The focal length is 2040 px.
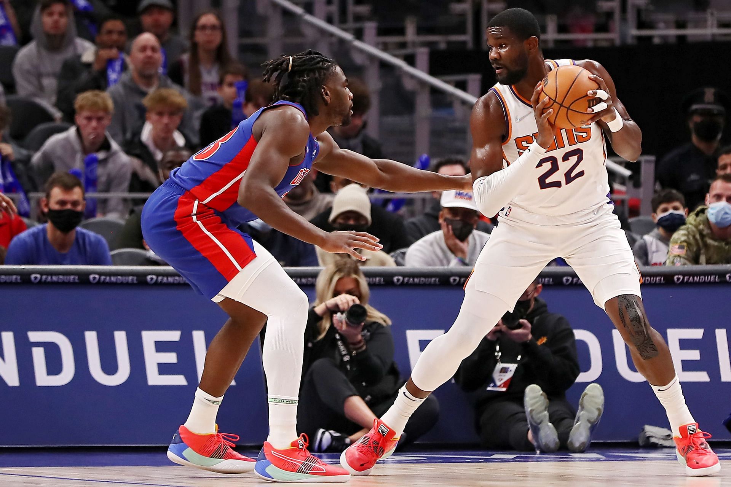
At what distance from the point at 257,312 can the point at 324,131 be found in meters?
1.09

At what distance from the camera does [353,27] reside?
2500cm

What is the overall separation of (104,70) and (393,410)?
11105 mm

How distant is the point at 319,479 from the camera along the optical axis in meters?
8.82

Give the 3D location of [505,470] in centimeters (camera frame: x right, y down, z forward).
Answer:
(67, 108, 970)

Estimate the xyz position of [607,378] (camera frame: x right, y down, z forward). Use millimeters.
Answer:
(1521, 850, 12820)

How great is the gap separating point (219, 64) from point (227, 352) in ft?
38.6

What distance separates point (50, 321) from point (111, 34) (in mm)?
8952

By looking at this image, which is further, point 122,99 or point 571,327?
point 122,99

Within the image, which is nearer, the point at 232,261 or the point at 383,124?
the point at 232,261

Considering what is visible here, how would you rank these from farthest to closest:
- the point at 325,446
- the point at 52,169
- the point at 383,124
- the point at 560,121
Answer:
the point at 383,124
the point at 52,169
the point at 325,446
the point at 560,121

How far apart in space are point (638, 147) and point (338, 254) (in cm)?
365

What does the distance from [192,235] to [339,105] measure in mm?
917

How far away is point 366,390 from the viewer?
12.4 meters

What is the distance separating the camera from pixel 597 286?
31.3ft

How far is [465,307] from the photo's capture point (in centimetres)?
979

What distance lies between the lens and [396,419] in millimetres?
10094

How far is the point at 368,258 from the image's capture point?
1389 cm

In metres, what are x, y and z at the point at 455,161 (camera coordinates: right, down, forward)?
(0.73, -0.66, 16.39)

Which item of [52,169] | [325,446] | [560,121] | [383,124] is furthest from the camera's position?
[383,124]

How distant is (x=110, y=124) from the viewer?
19656 millimetres

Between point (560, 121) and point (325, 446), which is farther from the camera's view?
point (325, 446)

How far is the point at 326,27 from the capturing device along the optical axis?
2186 cm
